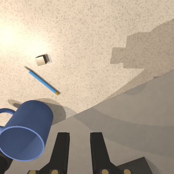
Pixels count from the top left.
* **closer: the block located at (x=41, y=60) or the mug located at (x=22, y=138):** the block
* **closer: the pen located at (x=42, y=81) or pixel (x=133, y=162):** the pen located at (x=42, y=81)
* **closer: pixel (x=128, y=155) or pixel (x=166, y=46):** pixel (x=166, y=46)
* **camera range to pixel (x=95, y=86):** 32.4 cm
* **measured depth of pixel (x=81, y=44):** 28.5 cm
